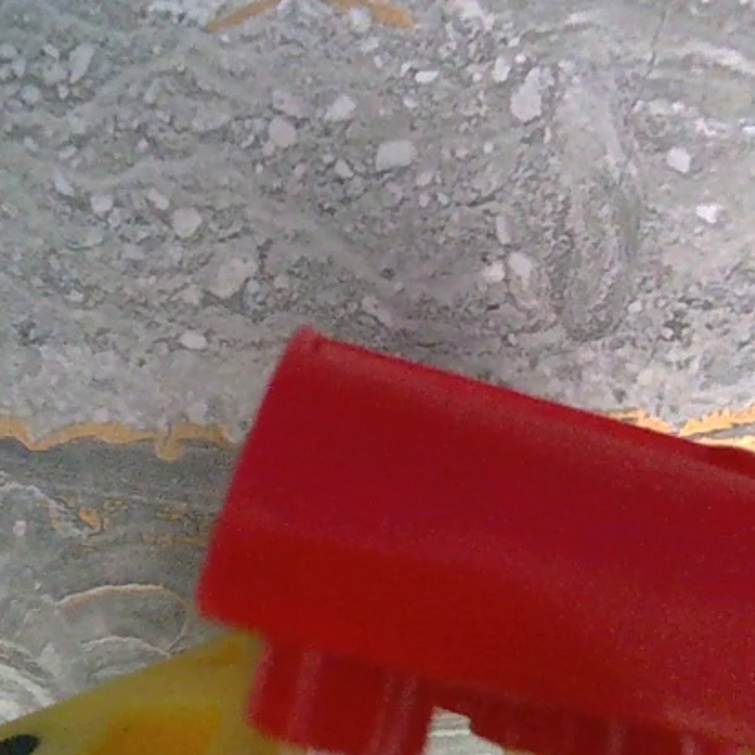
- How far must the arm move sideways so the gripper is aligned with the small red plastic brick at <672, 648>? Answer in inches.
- Roughly 0.8 in right.
